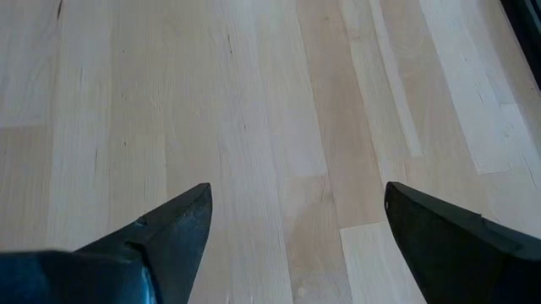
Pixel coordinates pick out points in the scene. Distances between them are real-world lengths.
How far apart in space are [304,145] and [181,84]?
0.129 meters

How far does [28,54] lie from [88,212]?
0.548ft

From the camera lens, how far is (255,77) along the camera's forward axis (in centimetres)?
26.5

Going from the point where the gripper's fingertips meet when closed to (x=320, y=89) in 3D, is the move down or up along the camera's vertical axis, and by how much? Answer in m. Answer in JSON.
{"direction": "up", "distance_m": 0.080}

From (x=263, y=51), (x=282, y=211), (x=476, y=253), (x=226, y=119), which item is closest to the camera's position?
(x=476, y=253)

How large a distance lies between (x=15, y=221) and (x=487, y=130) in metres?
0.422

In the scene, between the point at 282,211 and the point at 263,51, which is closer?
the point at 282,211

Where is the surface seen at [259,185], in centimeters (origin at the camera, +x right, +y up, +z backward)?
(-0.9, -2.8, -23.5)

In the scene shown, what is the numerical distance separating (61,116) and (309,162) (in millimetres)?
225

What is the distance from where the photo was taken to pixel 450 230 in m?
0.072

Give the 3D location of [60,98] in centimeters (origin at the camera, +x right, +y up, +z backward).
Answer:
(-19.0, 4.9, -24.5)

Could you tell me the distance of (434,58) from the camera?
285 mm

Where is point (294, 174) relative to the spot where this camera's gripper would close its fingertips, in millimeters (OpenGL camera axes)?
(11, -1, -130)

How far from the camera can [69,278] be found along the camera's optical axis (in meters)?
0.041

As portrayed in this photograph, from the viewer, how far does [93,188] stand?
0.737 ft

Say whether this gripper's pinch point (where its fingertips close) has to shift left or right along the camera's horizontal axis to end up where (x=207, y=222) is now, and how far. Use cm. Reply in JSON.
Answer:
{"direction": "left", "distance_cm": 3.3}

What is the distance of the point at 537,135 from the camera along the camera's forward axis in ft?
0.873

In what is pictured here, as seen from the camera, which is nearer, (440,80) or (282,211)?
(282,211)

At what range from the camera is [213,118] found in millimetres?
249

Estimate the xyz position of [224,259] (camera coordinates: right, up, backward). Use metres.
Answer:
(-0.036, -0.085, -0.216)

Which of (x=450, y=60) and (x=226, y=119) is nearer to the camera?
(x=226, y=119)

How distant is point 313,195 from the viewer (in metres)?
0.235

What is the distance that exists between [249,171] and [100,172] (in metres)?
0.126

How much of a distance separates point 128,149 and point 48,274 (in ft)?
0.720

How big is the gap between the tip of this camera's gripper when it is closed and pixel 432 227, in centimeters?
4.8

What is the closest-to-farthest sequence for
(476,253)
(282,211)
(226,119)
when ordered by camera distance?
(476,253), (282,211), (226,119)

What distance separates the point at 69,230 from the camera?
214 mm
